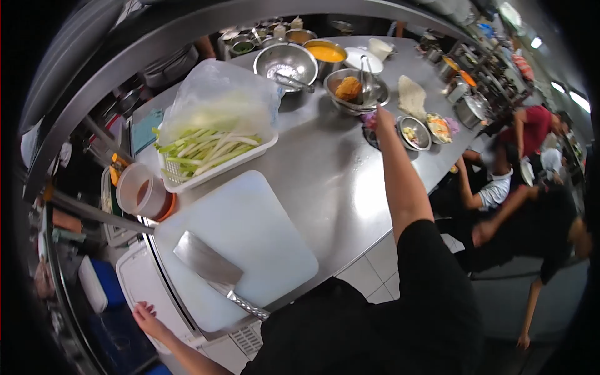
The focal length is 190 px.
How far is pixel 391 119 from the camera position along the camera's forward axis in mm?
475

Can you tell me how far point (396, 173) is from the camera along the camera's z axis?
404 millimetres

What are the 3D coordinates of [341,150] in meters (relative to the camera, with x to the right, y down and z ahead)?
(0.121, -0.139, 0.669)

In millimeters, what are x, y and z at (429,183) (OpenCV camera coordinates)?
(503, -25, 675)

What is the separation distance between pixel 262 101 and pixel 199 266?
0.497m

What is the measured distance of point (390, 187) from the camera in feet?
1.352

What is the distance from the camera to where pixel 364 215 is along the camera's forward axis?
615 mm

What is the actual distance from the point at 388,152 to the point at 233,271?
0.494 meters

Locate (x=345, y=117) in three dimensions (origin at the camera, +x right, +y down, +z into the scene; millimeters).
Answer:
(149, -283, 708)

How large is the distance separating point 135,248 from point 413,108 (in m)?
1.482

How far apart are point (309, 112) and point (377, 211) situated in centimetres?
44.9

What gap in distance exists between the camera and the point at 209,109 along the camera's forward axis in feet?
1.501

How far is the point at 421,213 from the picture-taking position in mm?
323

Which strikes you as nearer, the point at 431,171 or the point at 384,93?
the point at 384,93

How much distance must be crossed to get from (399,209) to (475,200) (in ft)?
3.985

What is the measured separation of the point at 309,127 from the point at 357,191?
0.295 m

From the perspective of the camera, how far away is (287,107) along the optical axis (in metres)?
0.711

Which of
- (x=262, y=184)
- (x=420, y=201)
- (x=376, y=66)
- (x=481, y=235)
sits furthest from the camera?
(x=376, y=66)

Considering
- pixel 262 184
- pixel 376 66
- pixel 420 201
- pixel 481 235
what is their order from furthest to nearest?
pixel 376 66, pixel 481 235, pixel 262 184, pixel 420 201

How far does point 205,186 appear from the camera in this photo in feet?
1.837

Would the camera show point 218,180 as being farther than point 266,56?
No

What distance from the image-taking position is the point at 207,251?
1.489 feet
